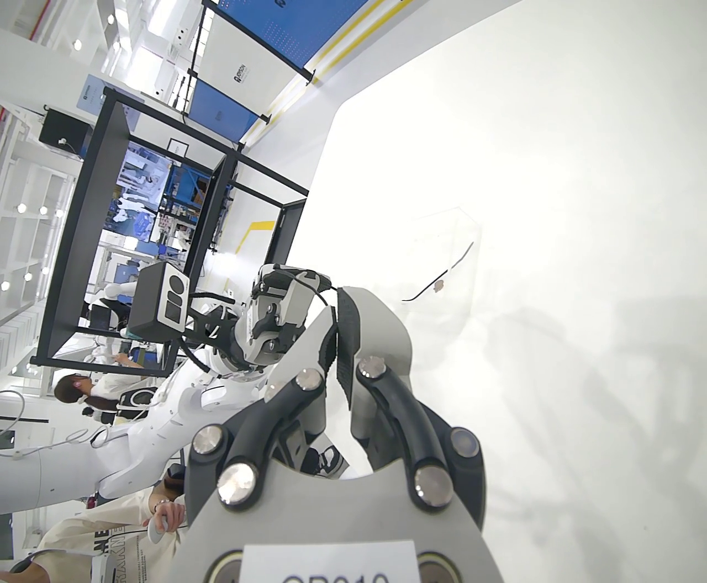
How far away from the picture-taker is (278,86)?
297.0cm

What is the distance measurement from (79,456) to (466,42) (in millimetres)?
827

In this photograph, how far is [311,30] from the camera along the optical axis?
6.936ft

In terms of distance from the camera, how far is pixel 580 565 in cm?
15.1

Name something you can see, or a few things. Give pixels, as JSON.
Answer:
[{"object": "clear plastic bag", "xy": [442, 249]}]

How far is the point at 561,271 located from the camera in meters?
0.21

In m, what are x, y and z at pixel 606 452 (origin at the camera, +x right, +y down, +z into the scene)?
(0.170, 0.103, 0.160)

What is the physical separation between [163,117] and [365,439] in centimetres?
104.2

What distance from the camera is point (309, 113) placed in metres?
2.56

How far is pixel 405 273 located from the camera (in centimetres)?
33.4

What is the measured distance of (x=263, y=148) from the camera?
3556 mm

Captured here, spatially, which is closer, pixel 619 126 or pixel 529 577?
pixel 529 577

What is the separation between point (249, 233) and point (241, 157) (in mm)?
2336

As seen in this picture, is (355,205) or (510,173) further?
(355,205)

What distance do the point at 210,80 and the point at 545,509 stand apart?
436.3cm

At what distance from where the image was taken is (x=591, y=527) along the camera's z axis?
0.15 m

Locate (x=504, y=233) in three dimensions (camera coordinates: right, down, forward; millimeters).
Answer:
(152, -57, 251)

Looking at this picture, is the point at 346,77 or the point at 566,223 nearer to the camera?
the point at 566,223
